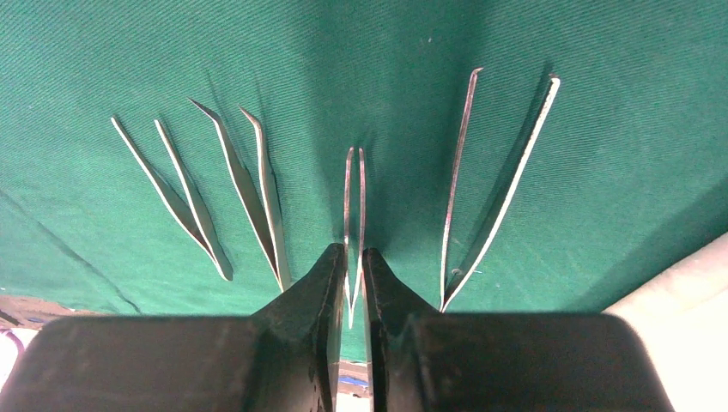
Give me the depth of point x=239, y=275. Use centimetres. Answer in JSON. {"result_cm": 19.6}
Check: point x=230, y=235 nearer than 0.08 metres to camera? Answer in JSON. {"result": false}
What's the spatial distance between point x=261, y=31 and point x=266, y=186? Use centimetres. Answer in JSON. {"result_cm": 5.1}
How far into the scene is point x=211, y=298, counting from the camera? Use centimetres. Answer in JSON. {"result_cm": 23.0}
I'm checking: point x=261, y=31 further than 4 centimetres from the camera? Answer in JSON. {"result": true}
